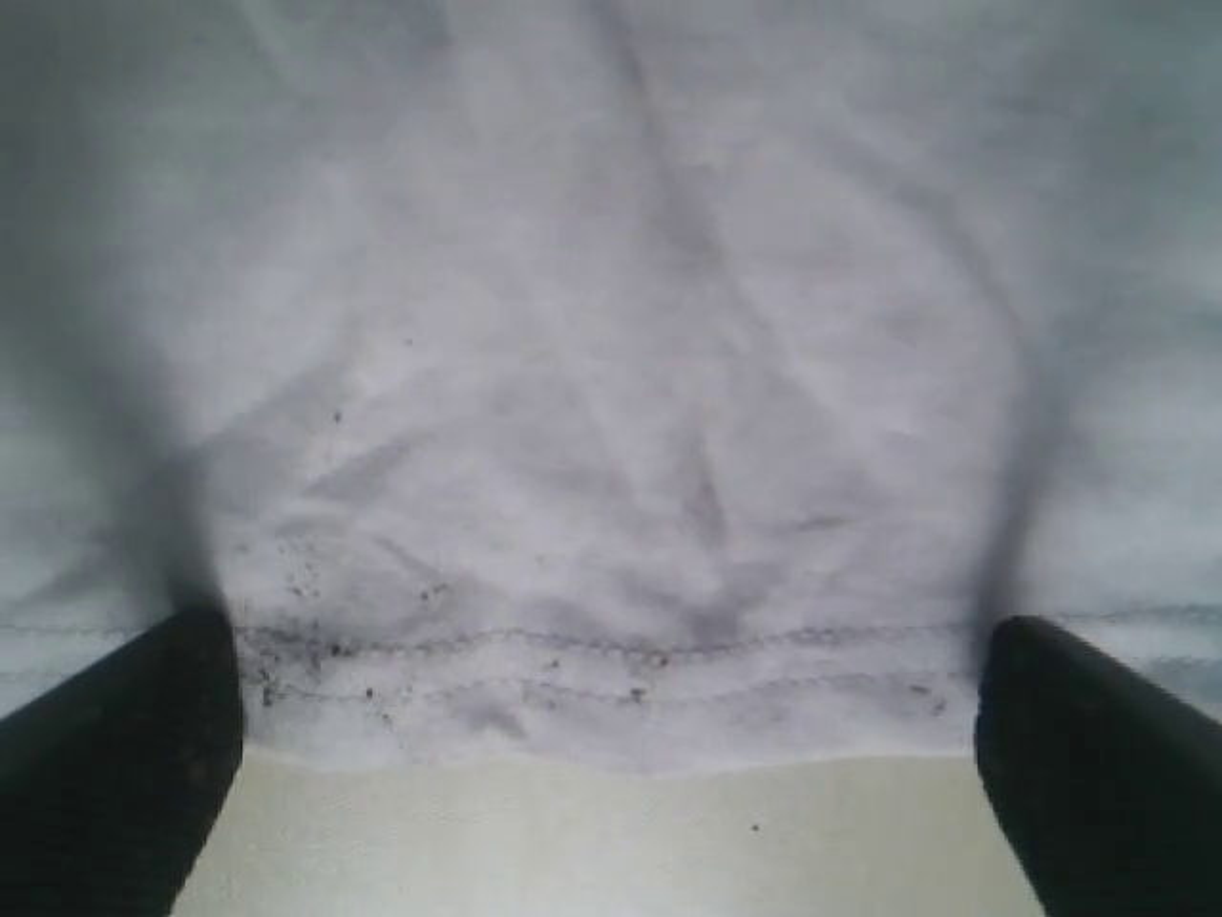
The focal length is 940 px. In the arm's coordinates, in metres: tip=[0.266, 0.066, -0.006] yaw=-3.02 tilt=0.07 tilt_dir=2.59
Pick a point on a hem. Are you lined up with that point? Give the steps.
Hem: pixel (613, 660)
Where the gripper would land: (619, 666)
Offset right in the image ≈ -0.001 m
Offset up in the image ≈ 0.001 m
Image right, in the arm's axes = (cos(yaw), sin(yaw)) = (cos(-3.02), sin(-3.02)) = (-0.993, -0.121)
Image up, in the arm's axes = (-sin(yaw), cos(yaw)) = (0.121, -0.993)
Move = offset right × image right + offset up × image up = -0.001 × (-0.993, -0.121) + 0.001 × (0.121, -0.993) = (0.001, -0.001) m
Target = tip + move = (0.266, 0.066) + (0.001, -0.001) = (0.267, 0.065) m
Length of the move = √(0.001² + (-0.001)²) = 0.001 m
Lined up (within 0.02 m)? 0.001 < 0.02, so yes
